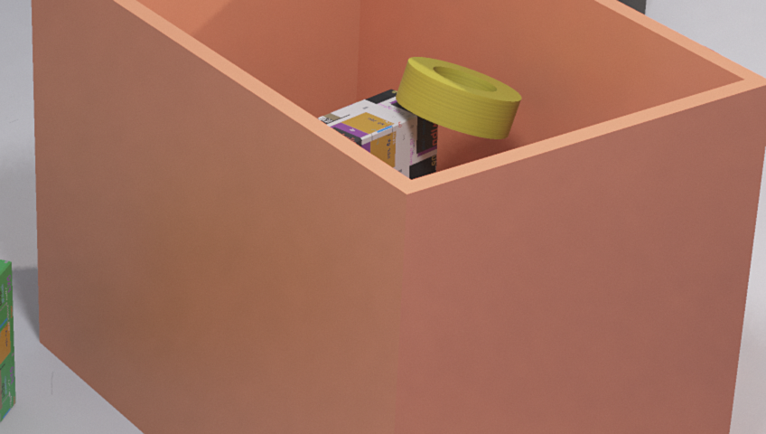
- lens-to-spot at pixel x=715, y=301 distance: 4 feet
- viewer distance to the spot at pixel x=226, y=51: 4 feet
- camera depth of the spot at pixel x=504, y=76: 4 feet
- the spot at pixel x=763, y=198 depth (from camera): 5 feet
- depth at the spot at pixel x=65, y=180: 4 feet
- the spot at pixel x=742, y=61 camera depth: 5 feet
